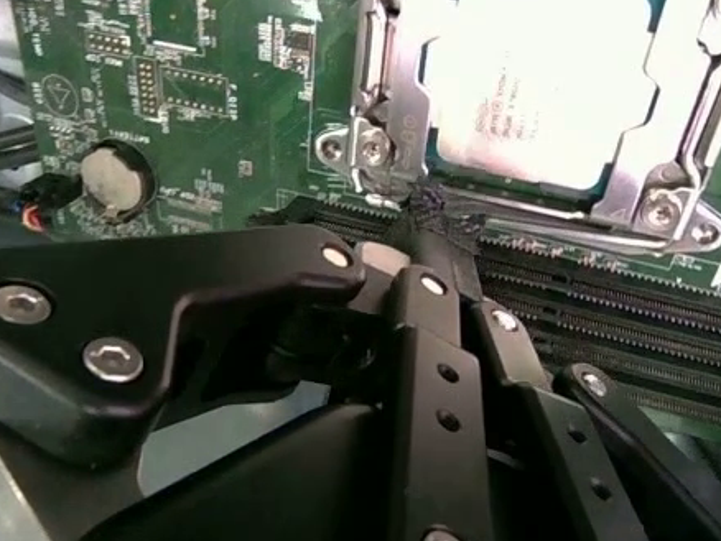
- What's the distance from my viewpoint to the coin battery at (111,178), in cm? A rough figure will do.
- Approximately 19 cm.
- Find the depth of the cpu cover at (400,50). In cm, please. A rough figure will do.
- Looks like 15 cm.
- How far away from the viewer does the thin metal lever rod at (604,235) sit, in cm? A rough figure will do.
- Around 16 cm.
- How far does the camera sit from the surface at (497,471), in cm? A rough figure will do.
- That's 9 cm.
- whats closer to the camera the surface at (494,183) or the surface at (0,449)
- The surface at (0,449) is the nearer one.
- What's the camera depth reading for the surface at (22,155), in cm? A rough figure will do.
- 22 cm, roughly.
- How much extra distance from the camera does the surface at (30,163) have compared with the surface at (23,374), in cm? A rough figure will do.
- Around 16 cm deeper.
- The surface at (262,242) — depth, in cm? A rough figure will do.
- The surface at (262,242) sits about 11 cm away.
